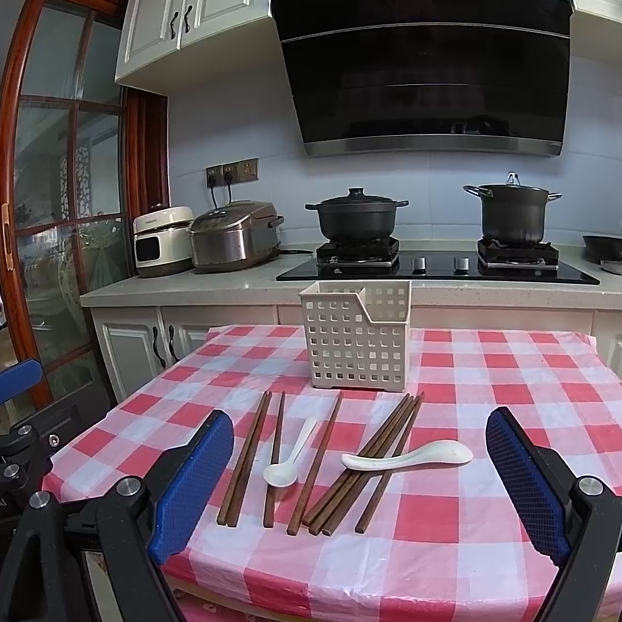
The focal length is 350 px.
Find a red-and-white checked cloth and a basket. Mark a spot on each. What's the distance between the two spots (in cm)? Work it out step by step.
Red-and-white checked cloth: pixel (444, 558), depth ≈ 23.4 cm
Basket: pixel (356, 324), depth ≈ 47.8 cm
Difference across the image ≈ 20.4 cm
Depth difference = 47.8 − 23.4 = 24.4 cm
Straight-line distance = √(difference across the image² + depth difference²) = √(20.4² + 24.4²) = 31.8 cm
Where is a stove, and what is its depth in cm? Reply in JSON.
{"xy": [378, 259], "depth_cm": 95.2}
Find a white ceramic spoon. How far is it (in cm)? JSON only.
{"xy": [438, 452], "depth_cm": 34.6}
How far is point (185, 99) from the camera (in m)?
1.24
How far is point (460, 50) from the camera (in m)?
0.80
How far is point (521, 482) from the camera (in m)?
0.09
